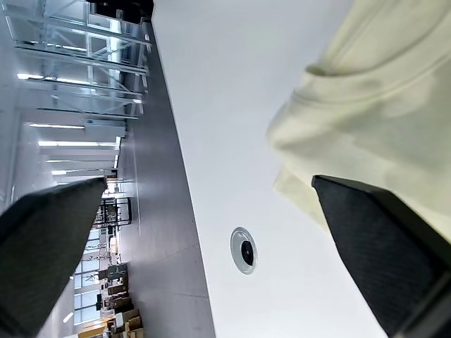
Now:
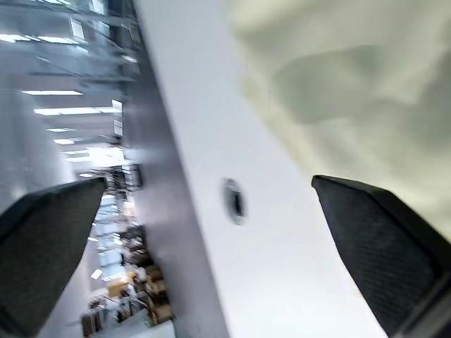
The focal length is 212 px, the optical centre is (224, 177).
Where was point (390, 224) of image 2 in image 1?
on the gripper
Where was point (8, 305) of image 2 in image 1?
on the gripper
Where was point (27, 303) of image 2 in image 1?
on the gripper
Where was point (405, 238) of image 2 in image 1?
on the gripper
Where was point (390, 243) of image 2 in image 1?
on the gripper
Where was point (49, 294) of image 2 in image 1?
on the gripper
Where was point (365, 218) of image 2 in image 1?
on the gripper
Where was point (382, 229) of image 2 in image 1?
on the gripper
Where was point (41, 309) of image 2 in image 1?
on the gripper
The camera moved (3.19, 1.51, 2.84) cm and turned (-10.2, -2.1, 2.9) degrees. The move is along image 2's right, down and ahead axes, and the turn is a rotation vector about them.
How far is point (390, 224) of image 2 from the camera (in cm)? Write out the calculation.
Match in image 1: it moves with the camera, so can't triangulate
Depth ≈ 5.4 cm
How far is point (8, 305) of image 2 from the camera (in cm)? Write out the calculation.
Match in image 1: it moves with the camera, so can't triangulate
Depth ≈ 4.9 cm
